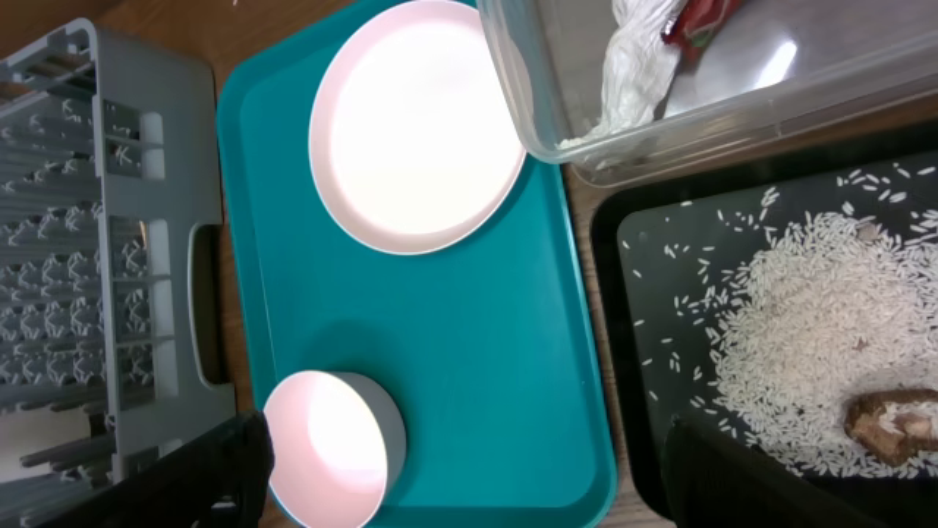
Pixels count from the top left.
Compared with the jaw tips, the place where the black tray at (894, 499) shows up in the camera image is lower.
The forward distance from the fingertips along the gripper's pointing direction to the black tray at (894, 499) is 10.2 centimeters.
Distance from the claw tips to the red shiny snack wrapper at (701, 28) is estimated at 27.0 centimeters.
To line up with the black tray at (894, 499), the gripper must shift right.
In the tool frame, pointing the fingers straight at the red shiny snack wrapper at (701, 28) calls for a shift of 13.0 centimeters to the right and 8.0 centimeters up.
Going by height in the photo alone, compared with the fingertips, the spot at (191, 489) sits lower.
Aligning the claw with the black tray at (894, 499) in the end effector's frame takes 22.3 centimeters to the right and 14.3 centimeters down.
